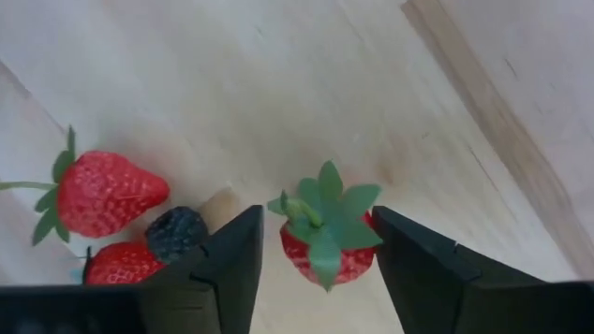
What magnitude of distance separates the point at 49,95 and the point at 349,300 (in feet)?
0.509

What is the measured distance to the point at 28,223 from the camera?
14.9 cm

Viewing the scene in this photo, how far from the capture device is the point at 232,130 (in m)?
0.119

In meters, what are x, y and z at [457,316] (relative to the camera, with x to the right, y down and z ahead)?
(0.033, 0.031, 0.062)

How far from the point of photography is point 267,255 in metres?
0.133

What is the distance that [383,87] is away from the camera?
0.348 ft

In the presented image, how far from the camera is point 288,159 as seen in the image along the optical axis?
0.390 feet

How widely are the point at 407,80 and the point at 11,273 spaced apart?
0.706ft

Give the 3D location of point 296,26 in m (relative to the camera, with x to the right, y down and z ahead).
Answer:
(0.000, -0.048, 0.105)

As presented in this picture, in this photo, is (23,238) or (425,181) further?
(23,238)

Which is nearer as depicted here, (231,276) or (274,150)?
(231,276)

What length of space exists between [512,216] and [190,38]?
0.135 meters

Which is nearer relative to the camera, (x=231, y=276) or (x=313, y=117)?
(x=231, y=276)

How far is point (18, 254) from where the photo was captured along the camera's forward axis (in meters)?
0.155

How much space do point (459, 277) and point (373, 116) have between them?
0.064 meters

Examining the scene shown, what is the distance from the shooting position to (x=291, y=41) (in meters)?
0.107

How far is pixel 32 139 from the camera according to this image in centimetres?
13.5

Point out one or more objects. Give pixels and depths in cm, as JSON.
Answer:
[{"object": "dark berry", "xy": [177, 233], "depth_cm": 11.5}, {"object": "lone strawberry", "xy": [323, 243], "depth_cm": 9.5}]
